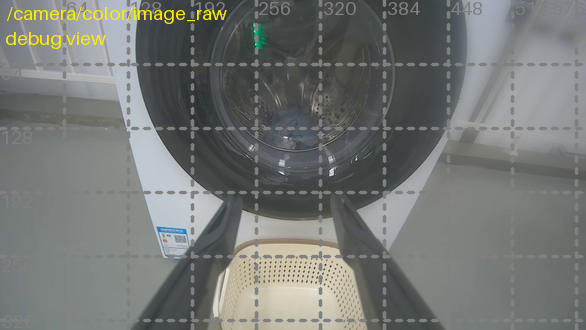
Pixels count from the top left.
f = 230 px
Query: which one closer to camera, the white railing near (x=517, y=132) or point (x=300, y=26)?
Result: point (x=300, y=26)
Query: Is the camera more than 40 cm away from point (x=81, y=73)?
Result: yes
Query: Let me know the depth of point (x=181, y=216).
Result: 48 cm
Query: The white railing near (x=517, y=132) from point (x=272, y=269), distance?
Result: 137 cm
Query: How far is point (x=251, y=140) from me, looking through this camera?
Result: 41 cm
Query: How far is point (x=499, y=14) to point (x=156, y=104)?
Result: 51 cm
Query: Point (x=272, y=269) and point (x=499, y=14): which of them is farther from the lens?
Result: point (x=272, y=269)
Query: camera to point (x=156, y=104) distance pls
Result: 32 cm
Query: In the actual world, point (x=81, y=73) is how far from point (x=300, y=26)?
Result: 106 cm
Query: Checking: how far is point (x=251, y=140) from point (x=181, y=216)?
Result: 24 cm
